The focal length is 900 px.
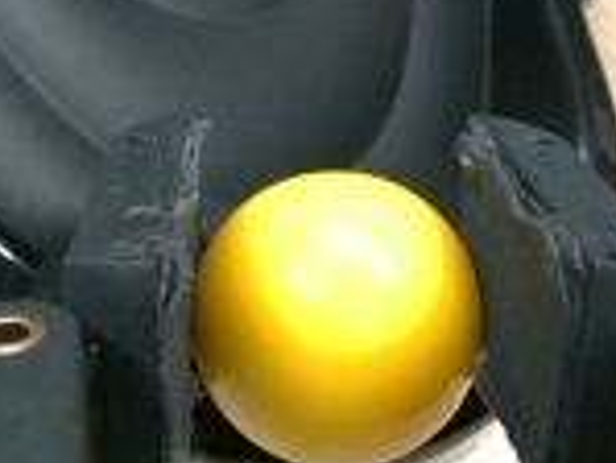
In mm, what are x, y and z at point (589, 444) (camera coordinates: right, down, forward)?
(24, 18, 80)

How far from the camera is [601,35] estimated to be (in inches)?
12.81

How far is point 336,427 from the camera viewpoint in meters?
0.089

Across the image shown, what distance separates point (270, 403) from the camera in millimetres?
90

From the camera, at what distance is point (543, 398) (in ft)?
0.268

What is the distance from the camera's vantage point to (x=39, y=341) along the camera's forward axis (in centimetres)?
6.9

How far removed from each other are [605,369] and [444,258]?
0.070 ft

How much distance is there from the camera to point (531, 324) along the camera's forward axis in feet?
0.278

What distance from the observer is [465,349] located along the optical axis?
94mm

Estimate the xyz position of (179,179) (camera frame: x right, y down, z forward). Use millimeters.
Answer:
(-13, -5, 88)

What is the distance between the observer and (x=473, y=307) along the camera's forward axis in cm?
9.5

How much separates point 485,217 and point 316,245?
0.71 inches

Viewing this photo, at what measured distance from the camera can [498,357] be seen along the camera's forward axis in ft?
0.304

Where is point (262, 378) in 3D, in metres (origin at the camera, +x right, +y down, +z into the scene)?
(-0.005, 0.014, 0.090)
